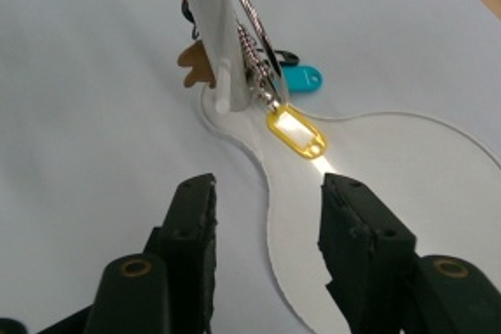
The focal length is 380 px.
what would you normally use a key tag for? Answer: labelling keys
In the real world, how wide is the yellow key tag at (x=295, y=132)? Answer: about 24 millimeters
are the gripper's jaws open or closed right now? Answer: the gripper is open, with a clear gap between its jaws.
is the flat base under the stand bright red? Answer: no, it's white
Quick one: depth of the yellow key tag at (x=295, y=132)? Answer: about 280 millimeters
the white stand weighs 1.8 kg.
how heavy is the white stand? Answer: 1.8 kg
